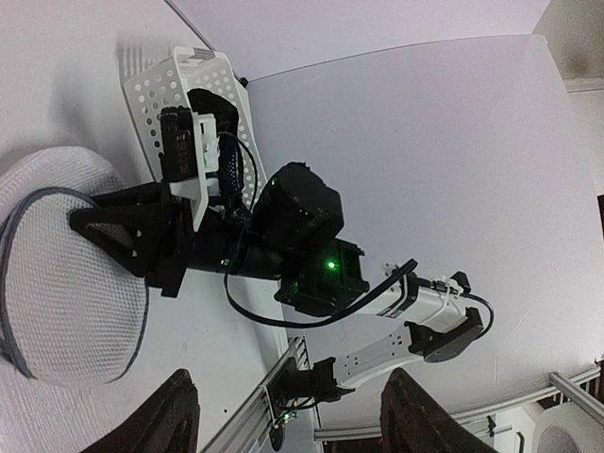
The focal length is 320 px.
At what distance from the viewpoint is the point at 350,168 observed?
2.693 ft

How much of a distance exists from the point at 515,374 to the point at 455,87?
0.818 metres

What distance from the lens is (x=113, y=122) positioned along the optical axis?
1.024 ft

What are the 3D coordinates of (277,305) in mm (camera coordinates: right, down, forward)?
(-39, 203, 766)

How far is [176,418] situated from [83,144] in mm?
287

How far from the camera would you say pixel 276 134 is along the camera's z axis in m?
0.870

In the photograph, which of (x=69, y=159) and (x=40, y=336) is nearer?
(x=40, y=336)

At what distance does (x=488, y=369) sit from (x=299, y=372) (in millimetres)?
523

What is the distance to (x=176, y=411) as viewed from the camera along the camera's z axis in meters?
0.075

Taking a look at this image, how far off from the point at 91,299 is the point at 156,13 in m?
0.453

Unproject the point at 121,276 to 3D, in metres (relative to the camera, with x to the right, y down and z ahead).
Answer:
(-0.155, 0.050, 0.258)

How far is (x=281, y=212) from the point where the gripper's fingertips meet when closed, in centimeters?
16.6

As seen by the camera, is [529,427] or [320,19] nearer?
[320,19]

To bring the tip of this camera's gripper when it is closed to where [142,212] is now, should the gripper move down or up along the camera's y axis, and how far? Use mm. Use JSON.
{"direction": "up", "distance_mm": 60}

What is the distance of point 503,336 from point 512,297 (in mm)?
107

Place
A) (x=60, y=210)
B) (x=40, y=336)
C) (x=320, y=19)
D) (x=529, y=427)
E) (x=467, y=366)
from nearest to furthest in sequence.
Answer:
(x=40, y=336) < (x=60, y=210) < (x=320, y=19) < (x=467, y=366) < (x=529, y=427)

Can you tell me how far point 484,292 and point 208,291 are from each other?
2.222ft

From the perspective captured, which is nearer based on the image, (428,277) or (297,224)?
(297,224)

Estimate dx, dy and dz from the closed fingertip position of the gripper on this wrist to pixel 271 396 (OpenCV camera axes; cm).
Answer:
(-4.2, 28.2, 46.1)

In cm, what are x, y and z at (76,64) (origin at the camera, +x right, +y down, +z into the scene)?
(-22.5, -16.3, 25.4)

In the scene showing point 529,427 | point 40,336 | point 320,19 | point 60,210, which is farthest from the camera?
point 529,427

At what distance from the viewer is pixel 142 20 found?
377 mm

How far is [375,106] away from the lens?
81.5 centimetres

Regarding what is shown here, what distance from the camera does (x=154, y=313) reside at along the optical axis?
0.327m

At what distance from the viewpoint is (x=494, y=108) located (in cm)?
73.8

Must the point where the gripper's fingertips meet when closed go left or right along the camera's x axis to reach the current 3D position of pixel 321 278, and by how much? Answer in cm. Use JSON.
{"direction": "right", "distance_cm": 2.7}

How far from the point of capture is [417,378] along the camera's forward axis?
29.18 inches
